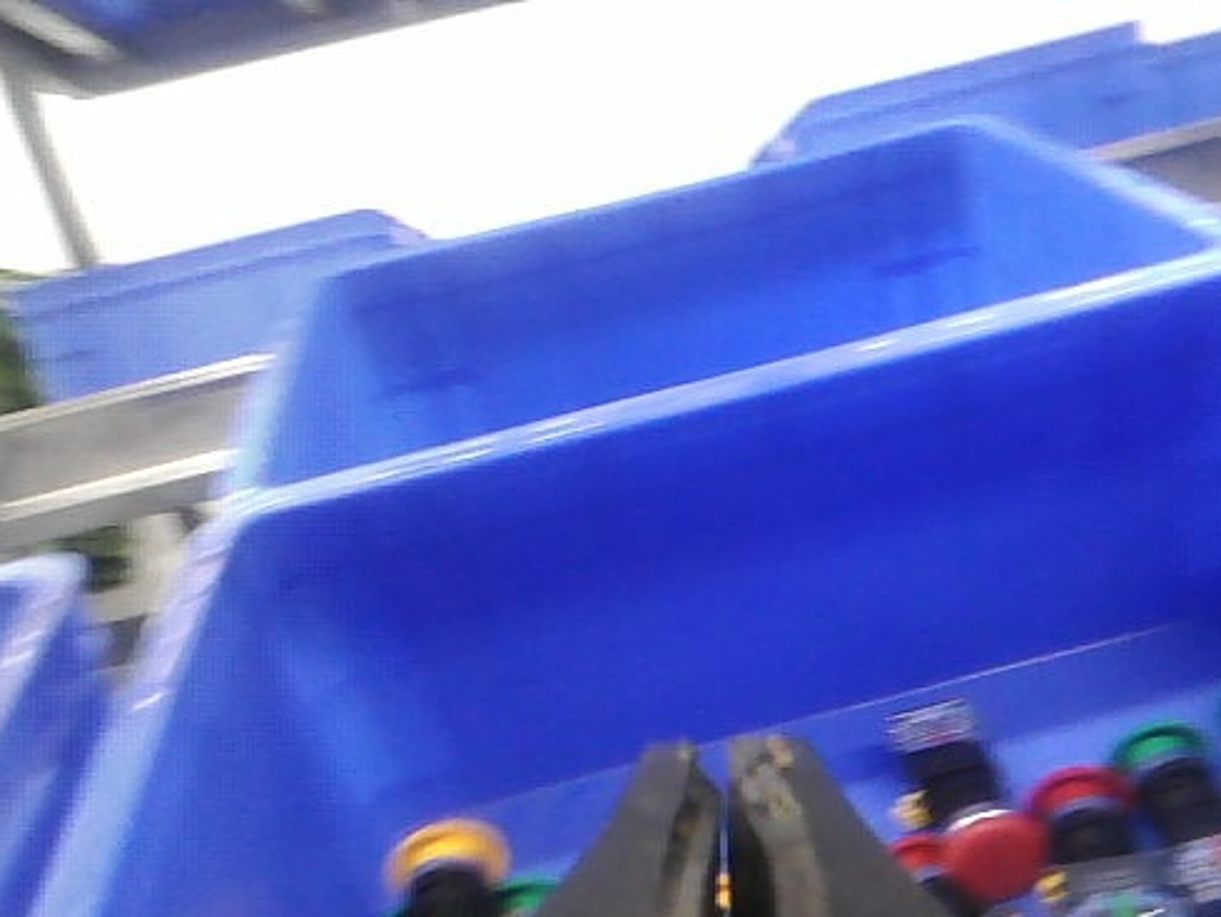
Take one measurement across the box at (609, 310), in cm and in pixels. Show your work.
Physical size: about 42.9 cm
Edge pixels: (254, 395), (1149, 183)
Apparent size = sqrt((1149 - 254)^2 + (395 - 183)^2) = 920 px
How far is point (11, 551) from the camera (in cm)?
109.1
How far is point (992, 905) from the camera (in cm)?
42.6
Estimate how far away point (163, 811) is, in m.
0.33
